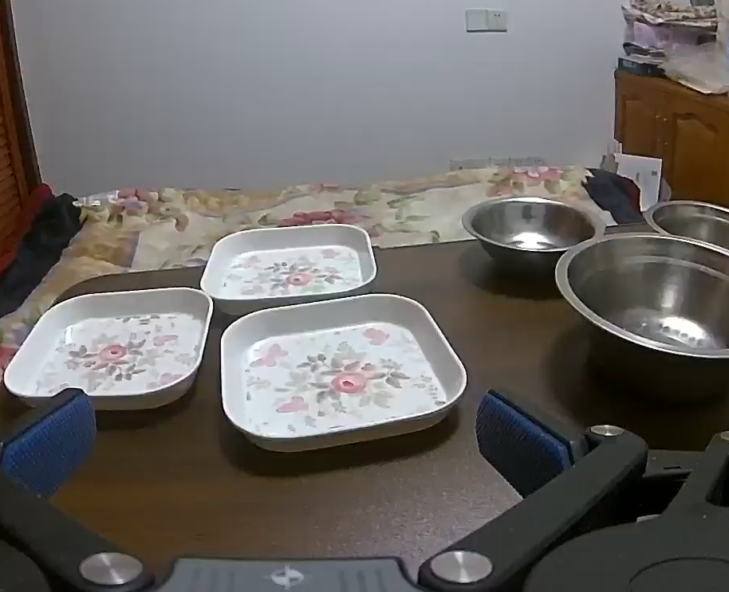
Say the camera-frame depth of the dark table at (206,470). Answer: 0.30 m.
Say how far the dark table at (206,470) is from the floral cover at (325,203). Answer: Looks like 1.19 m.
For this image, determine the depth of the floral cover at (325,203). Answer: Somewhere near 1.45 m.
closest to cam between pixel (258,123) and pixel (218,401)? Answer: That would be pixel (218,401).
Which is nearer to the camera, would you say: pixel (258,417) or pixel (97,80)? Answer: pixel (258,417)
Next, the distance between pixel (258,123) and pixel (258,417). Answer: Around 1.93 m.
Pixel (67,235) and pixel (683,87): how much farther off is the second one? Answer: About 0.54 m.
